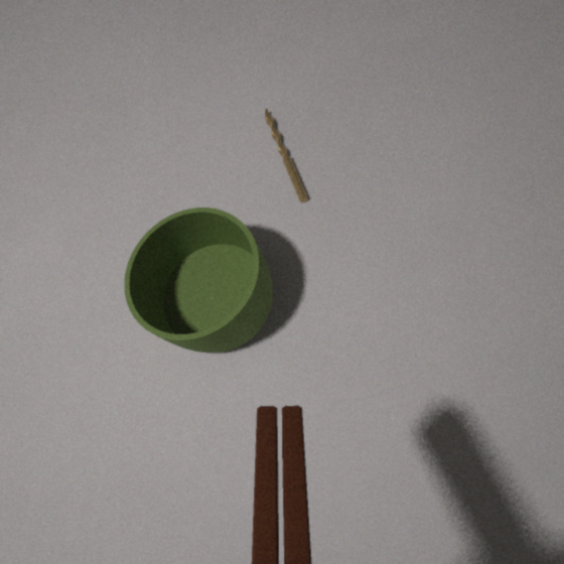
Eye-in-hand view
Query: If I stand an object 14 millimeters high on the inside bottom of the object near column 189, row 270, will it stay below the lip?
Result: yes
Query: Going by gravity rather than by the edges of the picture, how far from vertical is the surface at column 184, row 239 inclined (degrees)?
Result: 4
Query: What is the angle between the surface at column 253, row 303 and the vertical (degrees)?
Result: 0
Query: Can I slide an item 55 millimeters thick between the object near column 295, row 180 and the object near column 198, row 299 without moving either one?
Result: no
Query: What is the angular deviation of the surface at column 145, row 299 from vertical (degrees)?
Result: 2
